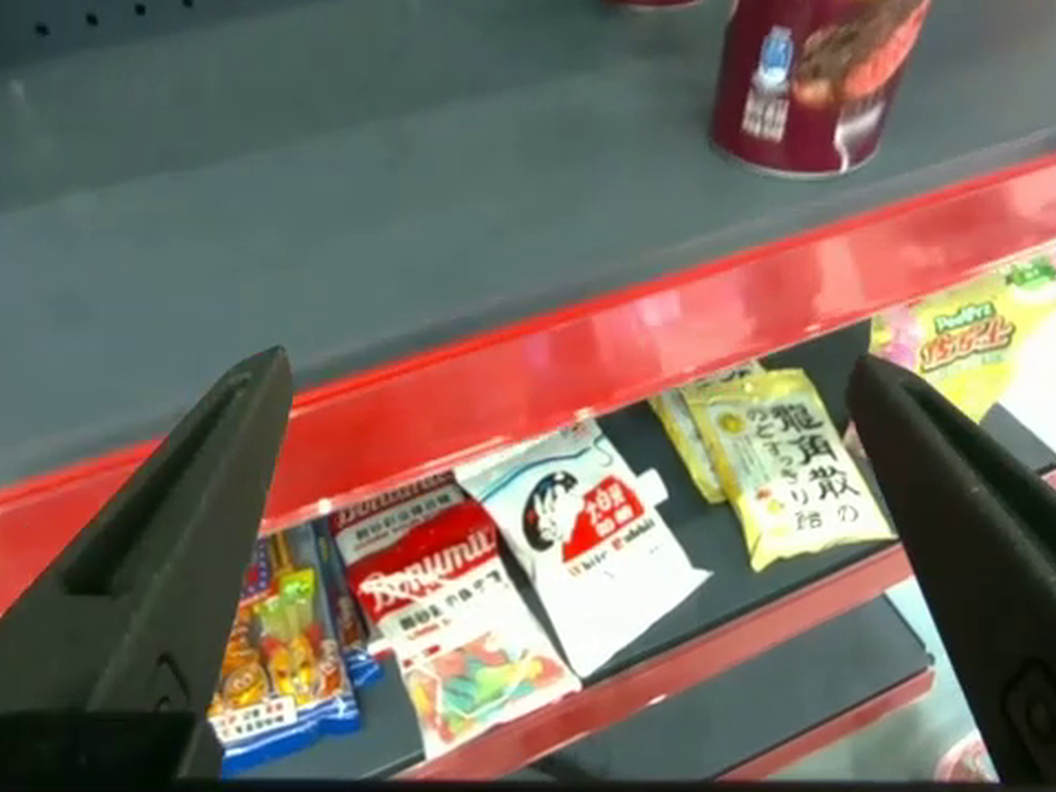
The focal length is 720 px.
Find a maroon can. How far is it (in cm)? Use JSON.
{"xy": [817, 51], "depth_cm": 23.4}
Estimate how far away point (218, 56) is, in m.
0.37
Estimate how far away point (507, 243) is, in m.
0.26
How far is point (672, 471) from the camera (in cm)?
67.4
